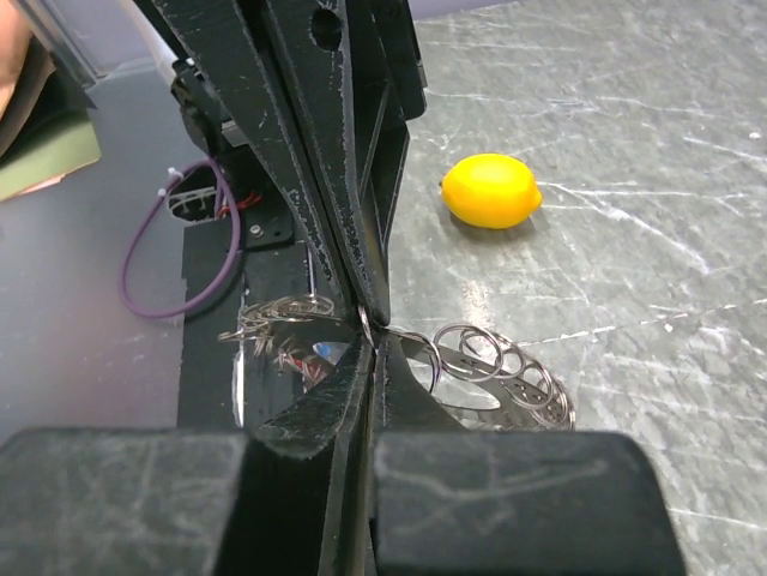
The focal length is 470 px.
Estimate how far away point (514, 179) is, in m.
0.411
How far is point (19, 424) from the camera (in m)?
0.399
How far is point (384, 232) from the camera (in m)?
0.158
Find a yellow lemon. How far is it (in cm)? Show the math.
Pixel: (491, 191)
Edges: (448, 208), (532, 174)
Size in the image = sqrt((532 - 448)^2 + (208 - 174)^2) = 91 px
True size: about 8.0 cm
Depth = focal length * true size / size in the image = 470 * 8.0 / 91 = 41.3 cm
